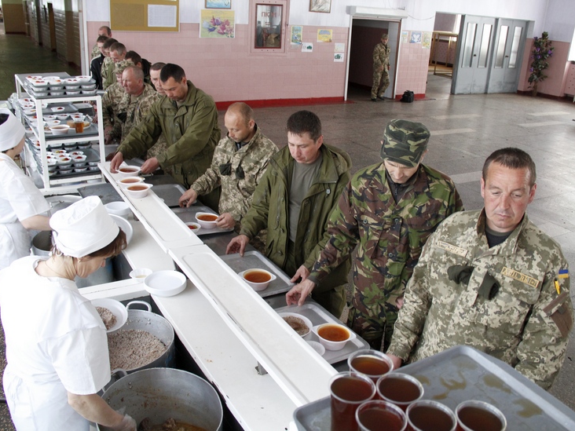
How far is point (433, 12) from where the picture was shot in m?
14.9

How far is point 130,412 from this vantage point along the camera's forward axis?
2.18 metres

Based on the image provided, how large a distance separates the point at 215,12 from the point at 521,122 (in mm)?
8457

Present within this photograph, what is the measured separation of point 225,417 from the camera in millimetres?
2299

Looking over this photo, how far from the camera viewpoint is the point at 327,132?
11.0 m

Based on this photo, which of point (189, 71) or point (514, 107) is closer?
point (189, 71)

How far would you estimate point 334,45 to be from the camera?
13.6 metres

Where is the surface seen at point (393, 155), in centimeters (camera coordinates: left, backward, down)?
(-54, -255, -31)

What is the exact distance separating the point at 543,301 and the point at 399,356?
702 mm

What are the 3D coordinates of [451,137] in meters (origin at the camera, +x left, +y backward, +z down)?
(-3.71, -11.28, -1.76)

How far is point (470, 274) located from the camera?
2.09 metres

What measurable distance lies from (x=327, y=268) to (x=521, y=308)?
1.15 meters

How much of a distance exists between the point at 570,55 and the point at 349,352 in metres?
18.2

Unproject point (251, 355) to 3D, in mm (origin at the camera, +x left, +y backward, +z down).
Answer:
(172, -2408, 674)

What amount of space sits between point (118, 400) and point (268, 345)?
0.71 metres

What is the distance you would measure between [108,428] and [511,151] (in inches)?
78.0

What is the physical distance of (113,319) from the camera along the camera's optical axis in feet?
8.69

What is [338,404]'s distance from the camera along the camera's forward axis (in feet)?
3.59

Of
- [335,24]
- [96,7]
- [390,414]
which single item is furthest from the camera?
[335,24]

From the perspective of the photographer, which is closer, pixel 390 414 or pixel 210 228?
pixel 390 414

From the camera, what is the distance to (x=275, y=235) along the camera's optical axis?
3507 mm

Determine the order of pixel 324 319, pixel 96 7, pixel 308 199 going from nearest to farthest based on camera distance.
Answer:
pixel 324 319 < pixel 308 199 < pixel 96 7

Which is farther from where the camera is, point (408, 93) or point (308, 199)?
point (408, 93)
